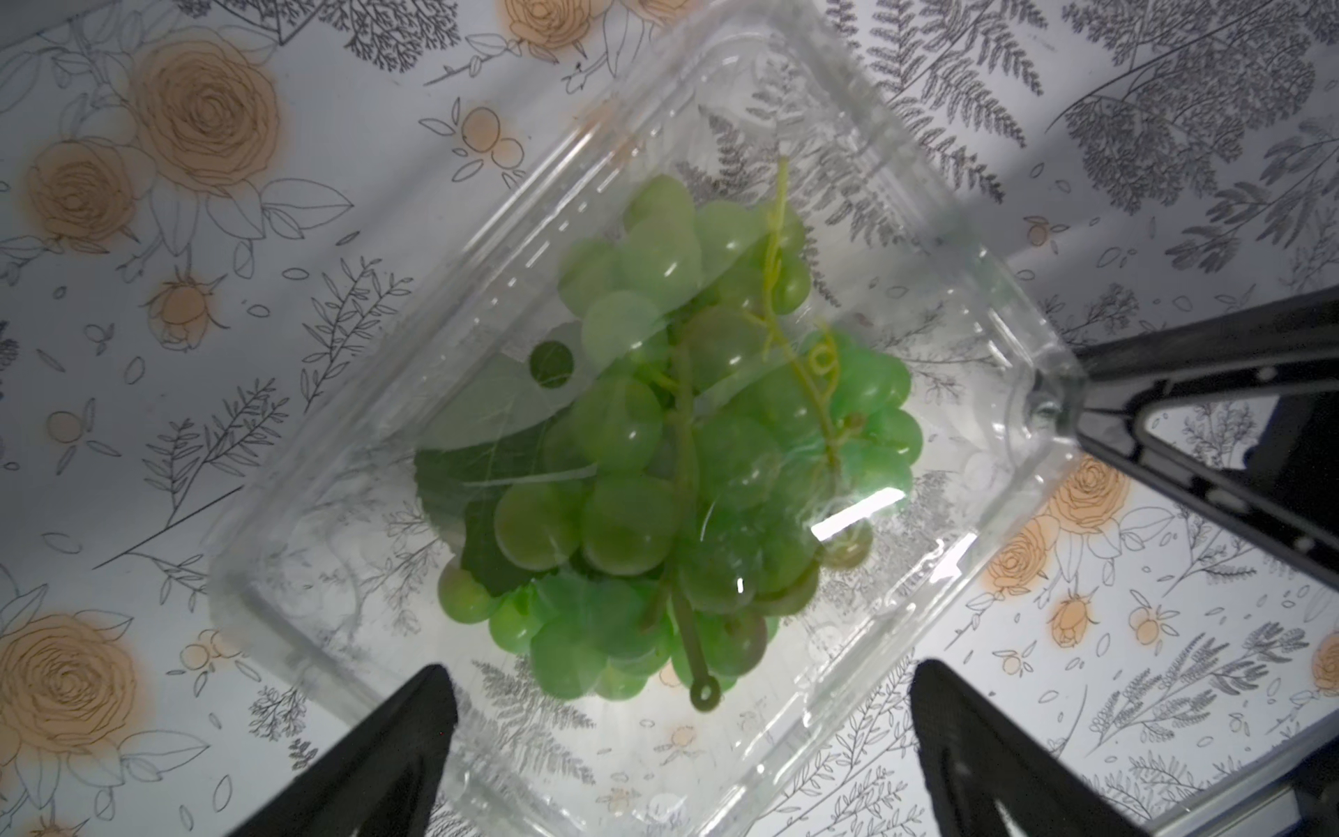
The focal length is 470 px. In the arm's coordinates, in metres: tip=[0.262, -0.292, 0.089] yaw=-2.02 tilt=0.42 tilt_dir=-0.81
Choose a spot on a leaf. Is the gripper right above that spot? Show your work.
Leaf: at (309, 201)
Spot straight below the gripper: (644, 549)
Gap right in the image ≈ -0.102 m
Gap up in the image ≈ 0.108 m
Image right, in the arm's axes = (cos(yaw), sin(yaw)) = (cos(-2.02), sin(-2.02)) = (-0.434, -0.901)
Image up, in the arm's axes = (-sin(yaw), cos(yaw)) = (0.901, -0.434)
Move = gap right × image right + gap up × image up = -0.102 × (-0.434, -0.901) + 0.108 × (0.901, -0.434) = (0.142, 0.045) m
Target = tip + move = (0.262, -0.292) + (0.142, 0.045) = (0.404, -0.247) m
Length of the move = √(0.142² + 0.045²) = 0.149 m
Lined up (within 0.02 m)? 0.149 ≥ 0.02, so no
